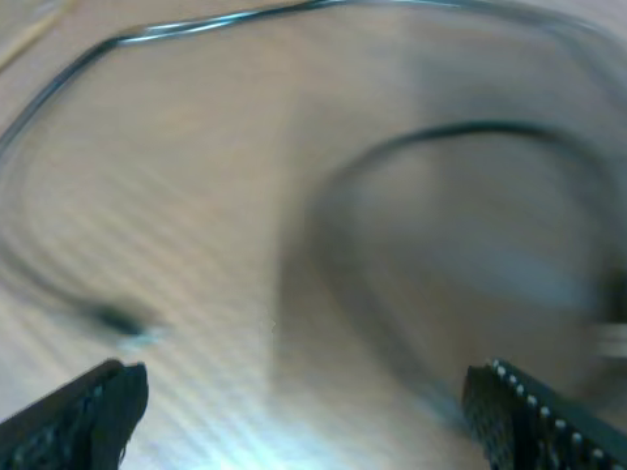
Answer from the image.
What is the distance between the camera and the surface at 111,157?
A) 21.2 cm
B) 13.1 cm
A
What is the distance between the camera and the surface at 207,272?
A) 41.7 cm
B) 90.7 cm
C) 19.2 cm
C
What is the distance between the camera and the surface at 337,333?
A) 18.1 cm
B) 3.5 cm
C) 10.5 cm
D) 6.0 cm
A
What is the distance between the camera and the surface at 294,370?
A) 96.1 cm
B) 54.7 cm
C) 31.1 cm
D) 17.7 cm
D
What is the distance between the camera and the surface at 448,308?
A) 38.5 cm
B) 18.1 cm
B
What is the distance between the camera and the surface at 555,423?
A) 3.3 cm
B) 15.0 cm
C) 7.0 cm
C
